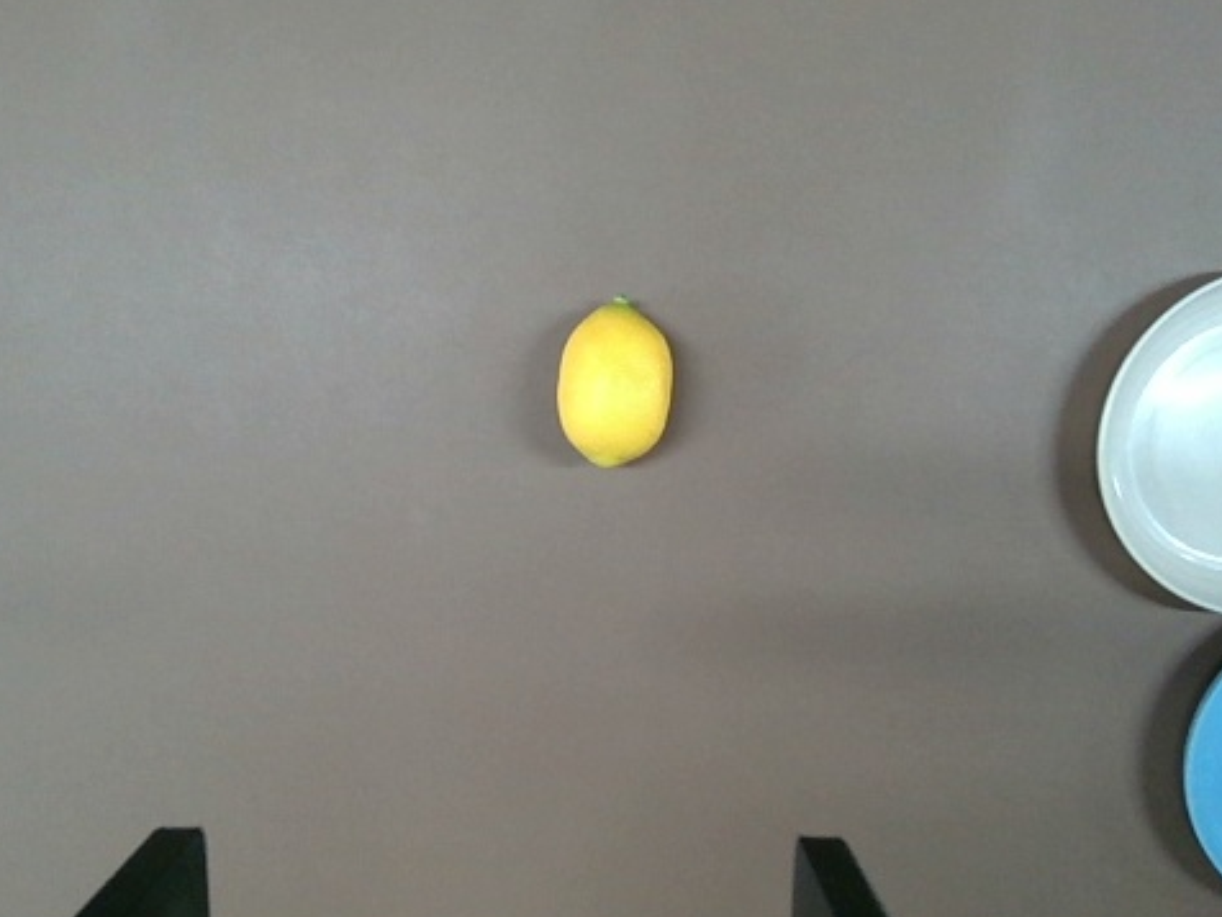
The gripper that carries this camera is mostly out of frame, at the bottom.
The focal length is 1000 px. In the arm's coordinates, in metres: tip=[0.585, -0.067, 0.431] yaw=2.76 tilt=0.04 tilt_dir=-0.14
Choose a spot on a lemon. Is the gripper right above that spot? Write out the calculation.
Lemon: pixel (617, 355)
Where the gripper would land: (577, 541)
Gap right in the picture ≈ 0.025 m
Gap up in the picture ≈ 0.107 m
Picture right, in the arm's axes = (cos(yaw), sin(yaw)) = (cos(2.76), sin(2.76)) = (-0.928, 0.372)
Picture up, in the arm's axes = (-sin(yaw), cos(yaw)) = (-0.372, -0.928)
Move = gap right × picture right + gap up × picture up = 0.025 × (-0.928, 0.372) + 0.107 × (-0.372, -0.928) = (-0.063, -0.090) m
Goal = tip + move = (0.585, -0.067) + (-0.063, -0.090) = (0.522, -0.157) m
Length of the move = √((-0.063)² + (-0.090)²) = 0.110 m
Lined up (within 0.02 m)? 0.110 ≥ 0.02, so no
